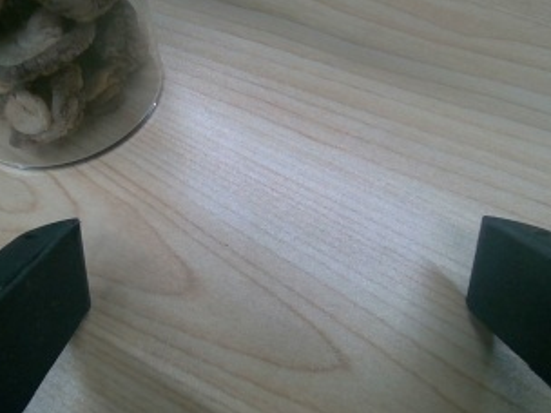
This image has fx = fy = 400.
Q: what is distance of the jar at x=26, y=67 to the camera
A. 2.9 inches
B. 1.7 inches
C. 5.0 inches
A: A. 2.9 inches
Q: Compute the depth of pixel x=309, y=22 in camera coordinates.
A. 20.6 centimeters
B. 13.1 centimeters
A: B. 13.1 centimeters
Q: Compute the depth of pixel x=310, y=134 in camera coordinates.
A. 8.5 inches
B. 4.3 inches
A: B. 4.3 inches
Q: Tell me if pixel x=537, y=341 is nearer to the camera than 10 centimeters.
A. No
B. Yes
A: B. Yes
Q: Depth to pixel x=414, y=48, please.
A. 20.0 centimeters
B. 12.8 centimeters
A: B. 12.8 centimeters
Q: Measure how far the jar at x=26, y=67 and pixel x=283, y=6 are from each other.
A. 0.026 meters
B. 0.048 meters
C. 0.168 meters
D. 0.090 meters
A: D. 0.090 meters
